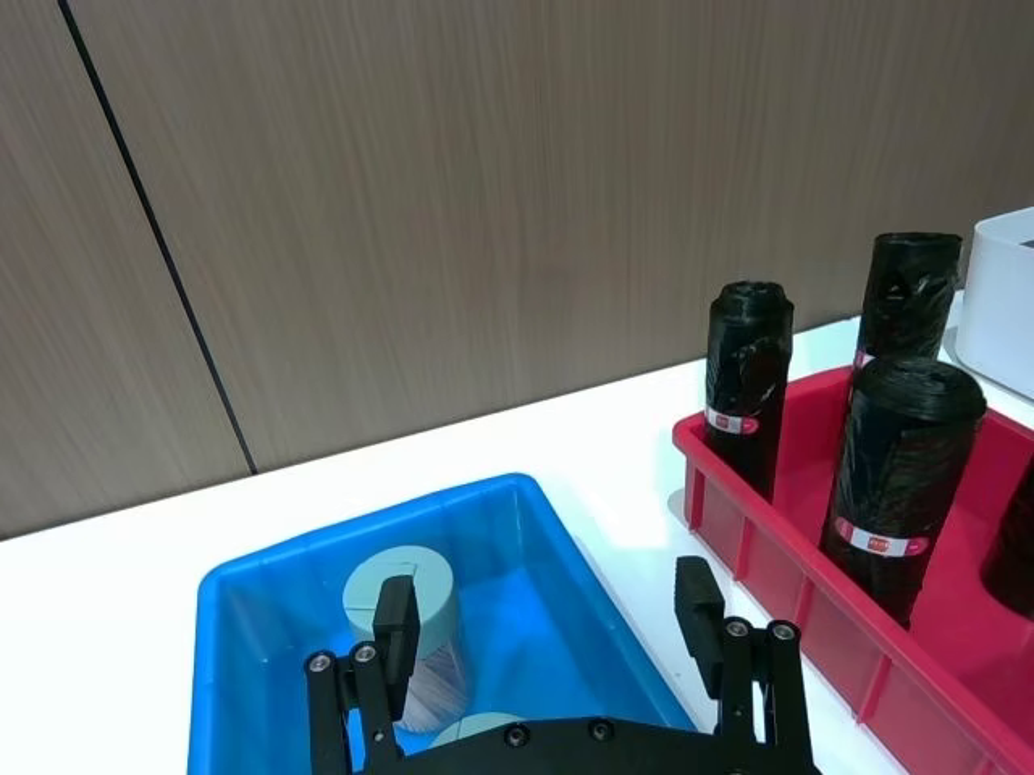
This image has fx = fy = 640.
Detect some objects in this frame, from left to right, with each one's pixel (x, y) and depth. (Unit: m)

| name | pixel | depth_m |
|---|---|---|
| blue plastic bin | [542, 636] | 0.344 |
| black garbage bag roll | [750, 322] | 0.316 |
| black garbage bag roll | [910, 430] | 0.232 |
| black garbage bag roll | [913, 276] | 0.348 |
| red plastic bin | [950, 693] | 0.230 |
| white plastic container | [996, 333] | 0.498 |

